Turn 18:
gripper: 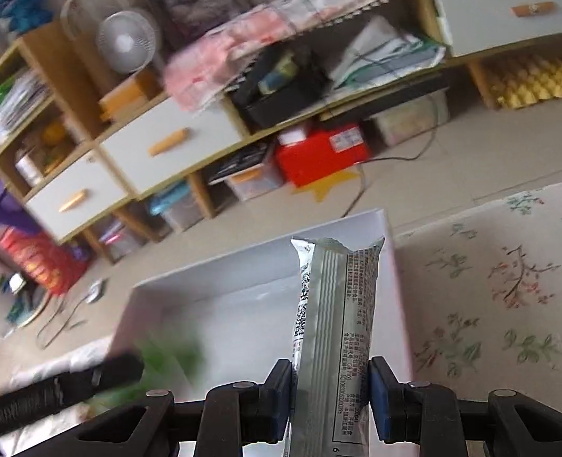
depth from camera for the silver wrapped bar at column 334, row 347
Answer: 0.117 m
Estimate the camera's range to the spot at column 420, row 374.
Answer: 0.217 m
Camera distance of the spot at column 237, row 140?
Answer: 0.976 m
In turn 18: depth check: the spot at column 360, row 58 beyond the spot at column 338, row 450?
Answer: yes
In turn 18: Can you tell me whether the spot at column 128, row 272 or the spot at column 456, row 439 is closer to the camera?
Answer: the spot at column 456, row 439
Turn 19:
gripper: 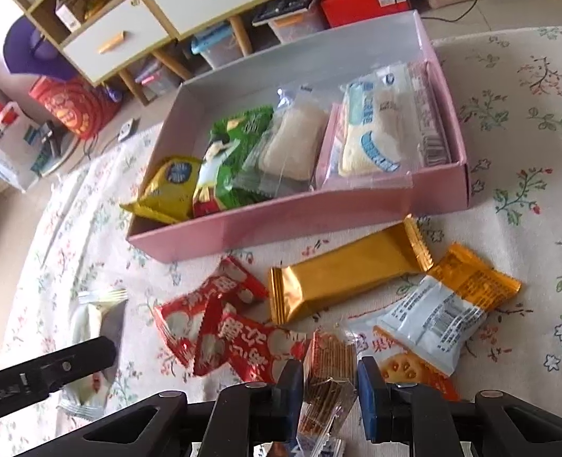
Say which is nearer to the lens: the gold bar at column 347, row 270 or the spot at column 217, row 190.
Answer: the gold bar at column 347, row 270
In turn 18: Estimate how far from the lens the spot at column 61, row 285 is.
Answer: 1.349 m
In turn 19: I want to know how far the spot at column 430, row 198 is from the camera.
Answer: 0.220 m
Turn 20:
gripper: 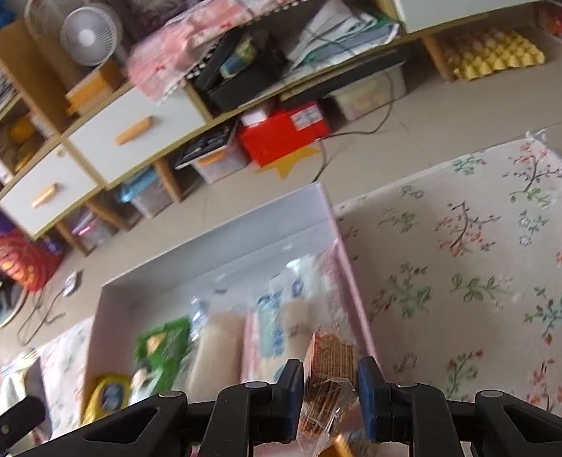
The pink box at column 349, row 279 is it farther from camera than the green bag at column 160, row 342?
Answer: no
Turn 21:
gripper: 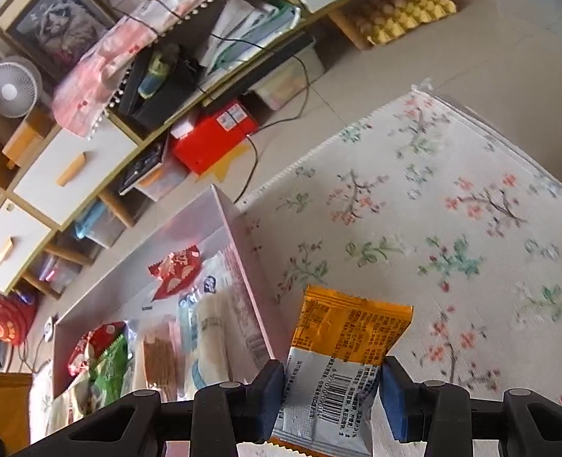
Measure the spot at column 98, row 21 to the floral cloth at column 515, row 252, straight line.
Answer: 1.172 m
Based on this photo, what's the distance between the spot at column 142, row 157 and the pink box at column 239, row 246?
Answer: 0.863 m
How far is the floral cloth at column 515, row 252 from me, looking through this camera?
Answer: 0.206 m
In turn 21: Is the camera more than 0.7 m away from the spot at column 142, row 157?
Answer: yes
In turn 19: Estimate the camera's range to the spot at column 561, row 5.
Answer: 0.701 m
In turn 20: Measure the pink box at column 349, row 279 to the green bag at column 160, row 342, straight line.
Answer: 0.152 m
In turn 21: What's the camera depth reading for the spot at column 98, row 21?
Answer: 0.936 m
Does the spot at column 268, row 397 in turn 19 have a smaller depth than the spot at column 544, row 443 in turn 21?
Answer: no
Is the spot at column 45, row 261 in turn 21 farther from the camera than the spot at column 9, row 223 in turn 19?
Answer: no
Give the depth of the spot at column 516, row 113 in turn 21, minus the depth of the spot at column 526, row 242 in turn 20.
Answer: 0.400 m
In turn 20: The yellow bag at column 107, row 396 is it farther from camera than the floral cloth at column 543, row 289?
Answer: yes
